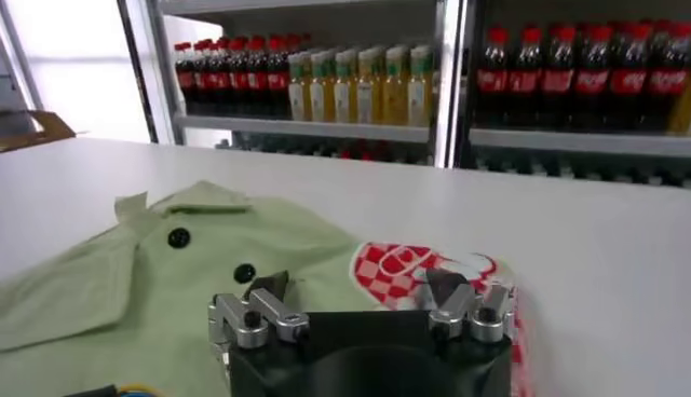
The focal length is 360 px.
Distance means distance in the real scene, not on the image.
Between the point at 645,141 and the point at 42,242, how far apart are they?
1.07m

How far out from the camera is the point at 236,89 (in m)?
1.14

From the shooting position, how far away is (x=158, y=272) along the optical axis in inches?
10.48

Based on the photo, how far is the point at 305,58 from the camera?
1067 mm

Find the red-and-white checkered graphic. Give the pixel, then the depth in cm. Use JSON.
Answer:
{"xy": [415, 267], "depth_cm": 26.1}

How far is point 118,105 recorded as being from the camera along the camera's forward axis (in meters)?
2.21

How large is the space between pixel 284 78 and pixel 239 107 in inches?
8.00

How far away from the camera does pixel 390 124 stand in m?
1.01

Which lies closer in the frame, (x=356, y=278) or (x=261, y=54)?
(x=356, y=278)

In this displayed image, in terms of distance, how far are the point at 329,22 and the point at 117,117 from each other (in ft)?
5.64

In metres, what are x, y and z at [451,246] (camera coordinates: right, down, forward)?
(0.084, 0.036, 0.294)

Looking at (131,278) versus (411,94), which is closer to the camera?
(131,278)

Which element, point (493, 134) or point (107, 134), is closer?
point (493, 134)

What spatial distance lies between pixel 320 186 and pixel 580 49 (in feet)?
2.54

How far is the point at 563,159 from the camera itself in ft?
3.39

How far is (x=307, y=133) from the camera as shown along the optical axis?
108.5 cm

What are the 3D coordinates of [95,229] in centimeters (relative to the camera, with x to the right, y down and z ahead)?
(-24.6, 2.6, 34.4)

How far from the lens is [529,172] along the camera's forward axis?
1032 millimetres
